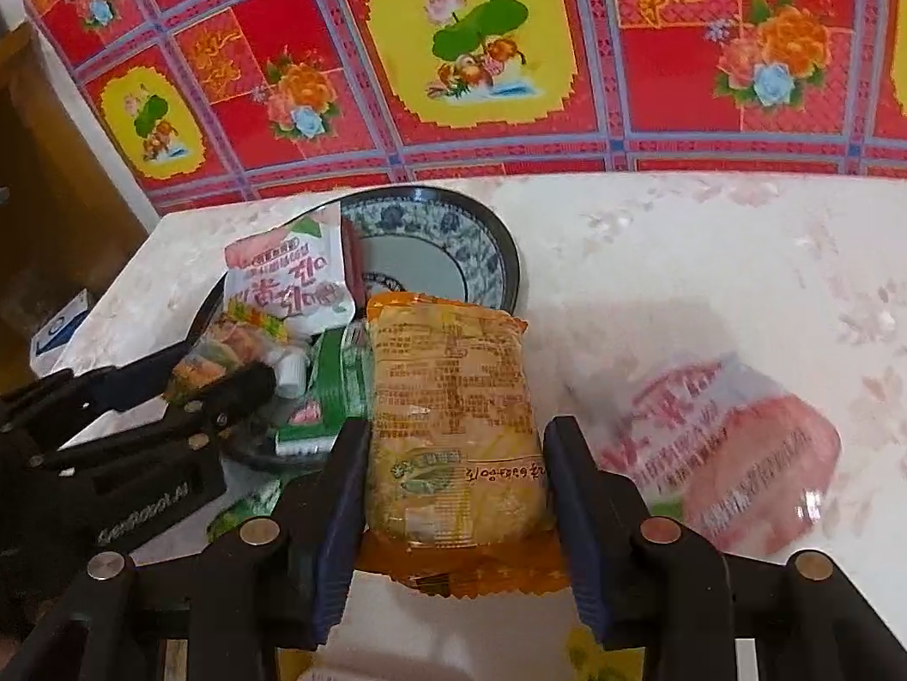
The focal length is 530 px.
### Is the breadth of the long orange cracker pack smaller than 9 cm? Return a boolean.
True

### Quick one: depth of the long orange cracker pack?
Maybe 9.8 cm.

